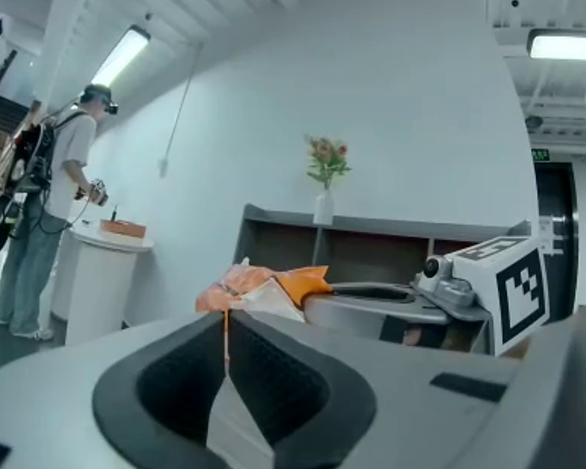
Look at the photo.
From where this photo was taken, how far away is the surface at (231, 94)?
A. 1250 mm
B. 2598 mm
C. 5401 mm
A.

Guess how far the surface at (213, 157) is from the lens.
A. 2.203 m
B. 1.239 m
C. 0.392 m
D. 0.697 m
B.

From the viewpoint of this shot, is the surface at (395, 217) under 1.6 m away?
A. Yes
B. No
A.

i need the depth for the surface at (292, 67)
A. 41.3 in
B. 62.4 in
A.

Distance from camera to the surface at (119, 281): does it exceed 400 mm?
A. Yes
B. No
A.

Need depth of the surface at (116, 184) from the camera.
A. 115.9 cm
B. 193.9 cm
B.

